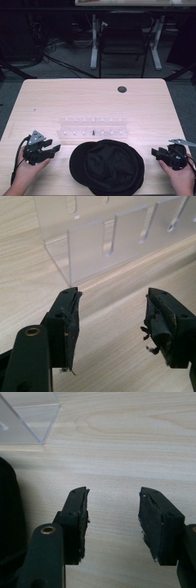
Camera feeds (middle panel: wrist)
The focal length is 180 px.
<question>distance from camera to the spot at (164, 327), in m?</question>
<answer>0.082 meters.</answer>
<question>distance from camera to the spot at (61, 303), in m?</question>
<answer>0.087 meters.</answer>
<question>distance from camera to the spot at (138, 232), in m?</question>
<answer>0.156 meters.</answer>
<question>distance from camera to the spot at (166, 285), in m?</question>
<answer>0.178 meters.</answer>
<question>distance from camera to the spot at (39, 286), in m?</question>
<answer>0.169 meters.</answer>
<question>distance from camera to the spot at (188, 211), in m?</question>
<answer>0.173 meters.</answer>
